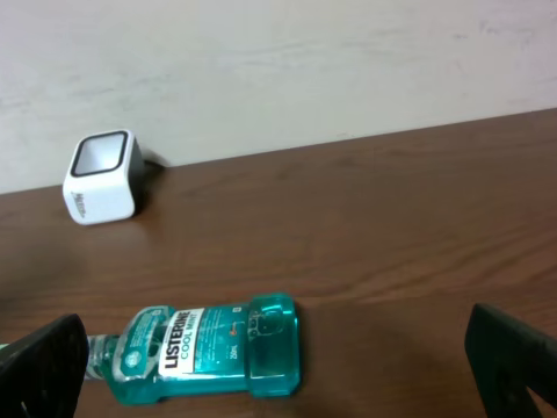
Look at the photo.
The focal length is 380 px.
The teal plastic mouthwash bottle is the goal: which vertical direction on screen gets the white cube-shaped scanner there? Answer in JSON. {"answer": "down"}
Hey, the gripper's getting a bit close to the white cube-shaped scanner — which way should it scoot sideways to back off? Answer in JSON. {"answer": "right"}
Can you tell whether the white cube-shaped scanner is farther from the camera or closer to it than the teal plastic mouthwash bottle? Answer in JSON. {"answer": "farther"}
